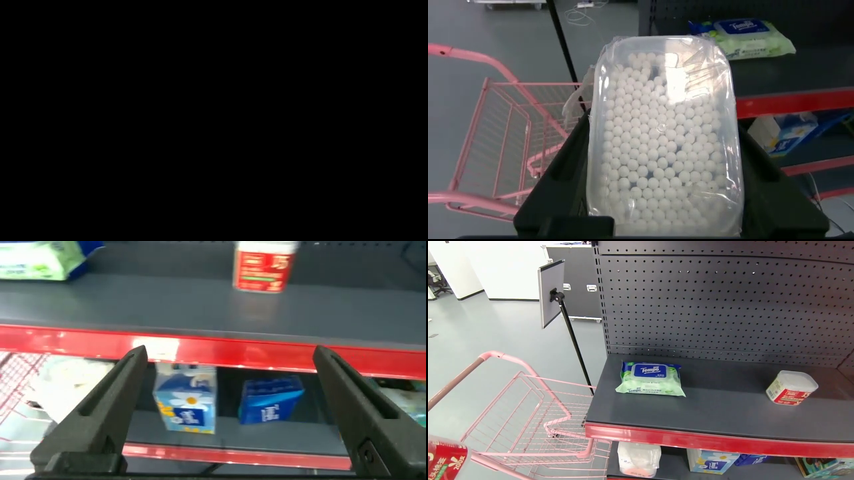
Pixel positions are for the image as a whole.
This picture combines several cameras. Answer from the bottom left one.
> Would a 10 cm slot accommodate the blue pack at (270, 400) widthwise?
no
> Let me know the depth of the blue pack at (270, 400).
56.7 cm
